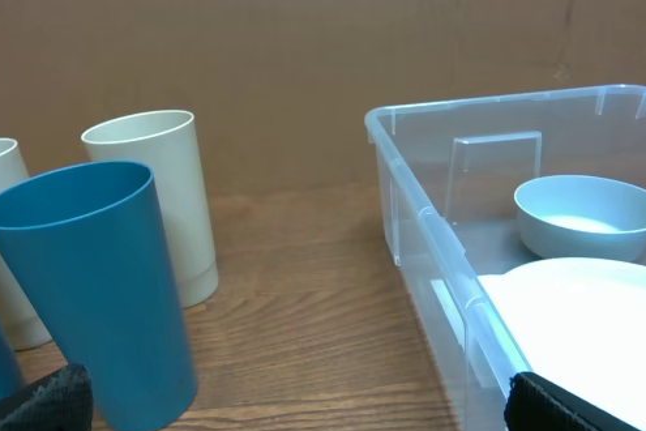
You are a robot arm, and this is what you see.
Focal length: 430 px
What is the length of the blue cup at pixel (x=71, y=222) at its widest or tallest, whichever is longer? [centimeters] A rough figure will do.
about 18 cm
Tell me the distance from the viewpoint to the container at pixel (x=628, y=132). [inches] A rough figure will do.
about 17 in
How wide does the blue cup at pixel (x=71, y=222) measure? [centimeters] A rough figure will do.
about 8 cm
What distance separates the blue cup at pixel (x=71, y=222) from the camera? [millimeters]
about 199 mm
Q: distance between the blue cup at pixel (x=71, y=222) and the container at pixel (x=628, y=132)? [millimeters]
about 499 mm
